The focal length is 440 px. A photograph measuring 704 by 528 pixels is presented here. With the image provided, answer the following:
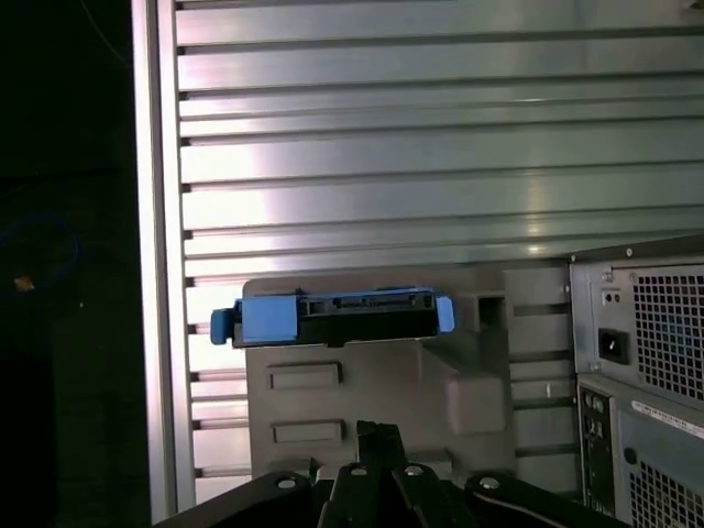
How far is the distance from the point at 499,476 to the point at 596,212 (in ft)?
1.095

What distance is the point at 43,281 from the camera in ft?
3.732

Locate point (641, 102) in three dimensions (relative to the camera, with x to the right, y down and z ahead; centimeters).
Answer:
(25.4, -14.6, 37.8)

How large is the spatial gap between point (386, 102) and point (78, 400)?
3.816 ft

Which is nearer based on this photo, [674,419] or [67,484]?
[674,419]

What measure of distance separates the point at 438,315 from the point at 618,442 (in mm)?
205

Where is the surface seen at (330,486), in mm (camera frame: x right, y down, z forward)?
(-6, 56, 111)

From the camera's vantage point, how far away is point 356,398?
0.355 meters

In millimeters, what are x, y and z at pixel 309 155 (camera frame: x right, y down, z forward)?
(-36, -96, 369)

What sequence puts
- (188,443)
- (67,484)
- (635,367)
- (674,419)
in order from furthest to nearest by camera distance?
(67,484)
(188,443)
(635,367)
(674,419)

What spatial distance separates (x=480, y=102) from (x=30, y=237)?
4.046 ft

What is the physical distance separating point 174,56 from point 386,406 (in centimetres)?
34.5

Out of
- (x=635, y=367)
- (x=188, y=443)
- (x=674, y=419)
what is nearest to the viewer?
(x=674, y=419)

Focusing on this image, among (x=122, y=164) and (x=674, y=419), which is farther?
(x=122, y=164)

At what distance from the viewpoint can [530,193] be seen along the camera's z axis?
373mm

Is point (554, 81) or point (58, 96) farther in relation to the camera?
point (58, 96)

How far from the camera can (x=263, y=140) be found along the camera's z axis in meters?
0.370

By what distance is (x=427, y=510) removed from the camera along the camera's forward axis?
89mm

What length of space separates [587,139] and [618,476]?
0.271 metres

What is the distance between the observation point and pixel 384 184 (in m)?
0.370

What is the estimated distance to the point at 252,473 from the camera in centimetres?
35.2

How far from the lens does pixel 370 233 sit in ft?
1.209

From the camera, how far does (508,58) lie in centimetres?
37.6
